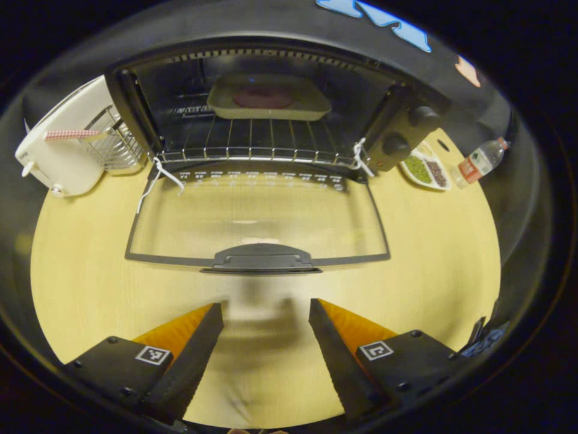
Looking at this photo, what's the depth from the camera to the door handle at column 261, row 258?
6.2 inches
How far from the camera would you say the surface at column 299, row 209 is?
9.2 inches
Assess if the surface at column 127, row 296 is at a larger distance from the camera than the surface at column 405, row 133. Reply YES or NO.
NO
